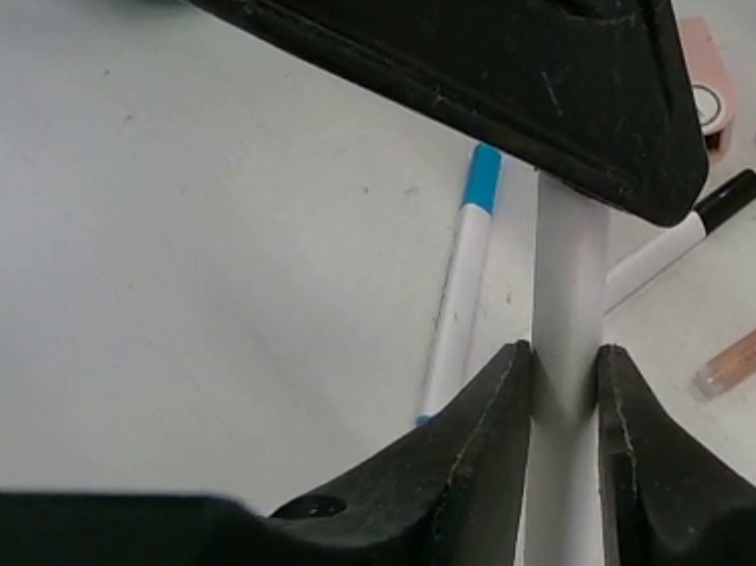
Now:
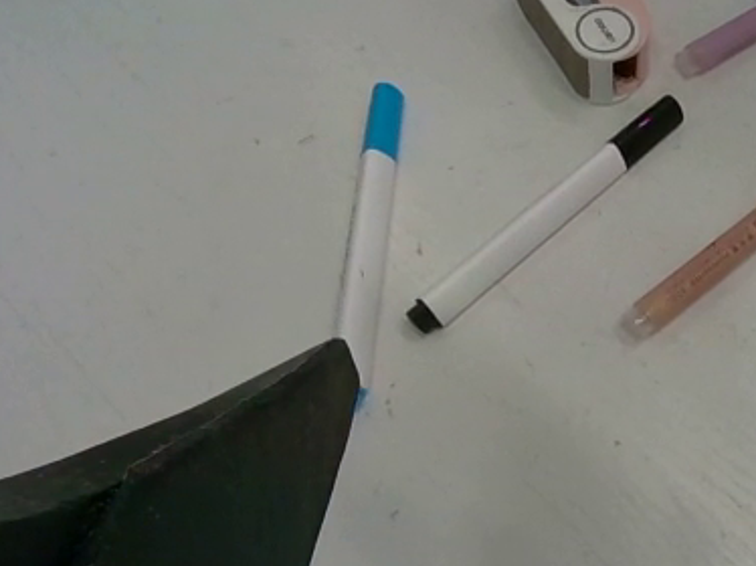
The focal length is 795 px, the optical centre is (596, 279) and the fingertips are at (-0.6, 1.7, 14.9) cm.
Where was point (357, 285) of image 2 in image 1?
[451, 327]
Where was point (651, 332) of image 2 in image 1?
[722, 391]
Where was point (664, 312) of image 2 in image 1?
[734, 372]
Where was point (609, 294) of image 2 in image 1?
[684, 352]
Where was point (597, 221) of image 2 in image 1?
[676, 282]
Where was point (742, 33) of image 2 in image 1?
out of view
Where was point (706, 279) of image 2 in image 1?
out of view
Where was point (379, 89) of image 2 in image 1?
[479, 150]
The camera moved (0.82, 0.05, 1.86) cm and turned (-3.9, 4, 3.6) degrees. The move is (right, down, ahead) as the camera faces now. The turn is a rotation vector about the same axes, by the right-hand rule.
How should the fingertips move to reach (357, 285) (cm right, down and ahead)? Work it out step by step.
In image 1: (451, 327)
Lens distortion: small
Without the rotation = (451, 327) rotated by (3.9, -4, -3.6) degrees = (395, 284)
Parallax in x = 395 - 357 = 38 px
Pixels from centre = 395 - 596 = -201 px
Depth = (focal length * move right - pixels from centre * move ahead) / parallax = (795 * 0.82 - (-201) * 1.86) / 38 = (651.9 - (-373.86)) / 38 = 1025.76 / 38 = 27.0 cm
Right of the camera = (x - centre x) * depth / focal length = (357 - 596) * 27.0 / 795 = -8.1 cm
Down from the camera = (y - centre y) * depth / focal length = (285 - 279) * 27.0 / 795 = 0.2 cm
Offset = (right, down, depth) - fingertips = (-8.1, 0.2, 27.0) - (-0.6, 1.7, 14.9) = (-7.5, -1.5, 12.1) cm
Between the fingers? no
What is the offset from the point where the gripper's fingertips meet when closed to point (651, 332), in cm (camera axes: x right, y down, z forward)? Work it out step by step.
In image 1: (722, 391)
Lens distortion: small
Without the rotation = (722, 391) rotated by (3.9, -4, -3.6) degrees = (670, 329)
Parallax in x = 670 - 651 = 19 px
Pixels from centre = 670 - 596 = 74 px
Depth = (focal length * move right - pixels from centre * move ahead) / parallax = (795 * 0.82 - 74 * 1.86) / 19 = (651.9 - 137.64) / 19 = 514.26 / 19 = 27.1 cm
Right of the camera = (x - centre x) * depth / focal length = (651 - 596) * 27.1 / 795 = 1.9 cm
Down from the camera = (y - centre y) * depth / focal length = (332 - 279) * 27.1 / 795 = 1.8 cm
Offset = (right, down, depth) - fingertips = (1.9, 1.8, 27.1) - (-0.6, 1.7, 14.9) = (2.5, 0.1, 12.2) cm
Between the fingers? no
